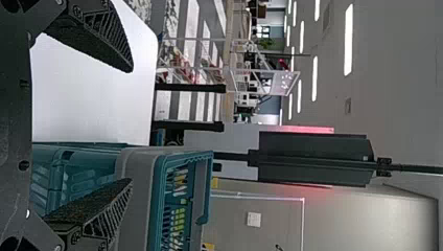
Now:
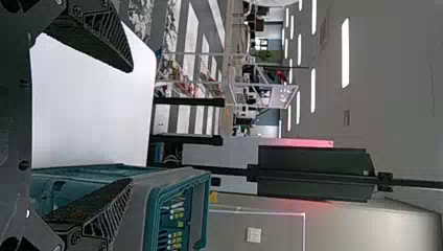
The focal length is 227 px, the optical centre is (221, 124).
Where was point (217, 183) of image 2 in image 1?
[218, 168]
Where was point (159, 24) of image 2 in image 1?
[159, 9]
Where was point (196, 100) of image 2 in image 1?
[197, 87]
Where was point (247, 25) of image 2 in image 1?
[248, 12]
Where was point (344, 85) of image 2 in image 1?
[346, 73]
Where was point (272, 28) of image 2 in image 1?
[274, 15]
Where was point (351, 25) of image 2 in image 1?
[355, 11]
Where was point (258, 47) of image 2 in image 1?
[260, 35]
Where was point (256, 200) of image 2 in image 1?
[256, 186]
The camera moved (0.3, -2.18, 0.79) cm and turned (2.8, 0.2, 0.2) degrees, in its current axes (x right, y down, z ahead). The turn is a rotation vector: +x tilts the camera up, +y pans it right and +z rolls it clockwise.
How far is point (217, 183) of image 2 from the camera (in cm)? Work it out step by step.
Match in image 1: (218, 168)
Lens distortion: small
With the camera's turn undone = (218, 168) rotated by (-2.8, -0.2, -0.2) degrees = (217, 180)
Shift in y = 180 - 183 = -3 px, too small to triangulate
Estimated depth: about 173.6 cm
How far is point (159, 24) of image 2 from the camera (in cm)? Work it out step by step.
Match in image 1: (159, 9)
Lens distortion: small
With the camera's turn undone = (159, 9) rotated by (-2.8, -0.2, -0.2) degrees = (159, 23)
Shift in y = 23 - 24 = -1 px, too small to triangulate
Estimated depth: about 255.3 cm
